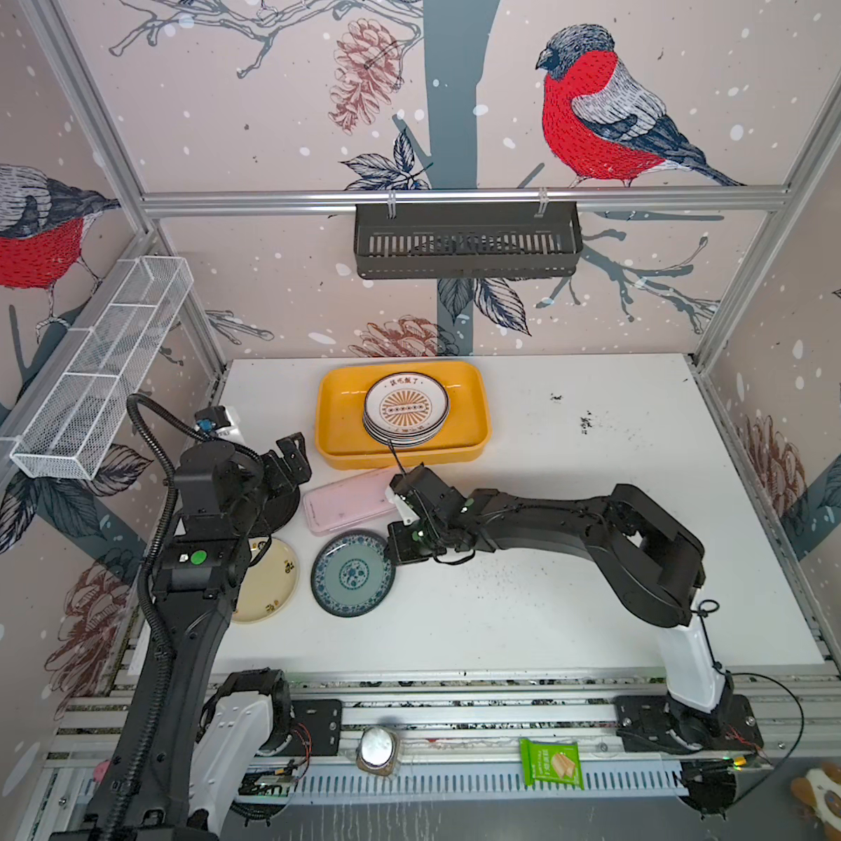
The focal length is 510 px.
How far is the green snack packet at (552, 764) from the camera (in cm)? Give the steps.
Actual size ~ 8.6 cm
Opposite edges: (520, 761), (583, 766)
Apparent size = sqrt((583 - 520)**2 + (766 - 761)**2) = 63 px
Distance = focal length * actual size / apparent size = 510 * 8.6 / 63 = 69.6 cm
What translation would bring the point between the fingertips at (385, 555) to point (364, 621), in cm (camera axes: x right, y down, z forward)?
-2.8, 9.1, -6.0
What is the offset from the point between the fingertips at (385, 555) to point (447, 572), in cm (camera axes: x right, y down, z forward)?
11.0, 2.9, -0.6
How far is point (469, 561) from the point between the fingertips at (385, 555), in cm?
18.2
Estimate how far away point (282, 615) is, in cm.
84.3
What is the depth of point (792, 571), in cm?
95.2
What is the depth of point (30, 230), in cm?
72.7
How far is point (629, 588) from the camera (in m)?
0.51
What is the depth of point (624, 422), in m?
1.11
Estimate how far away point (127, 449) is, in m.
0.94
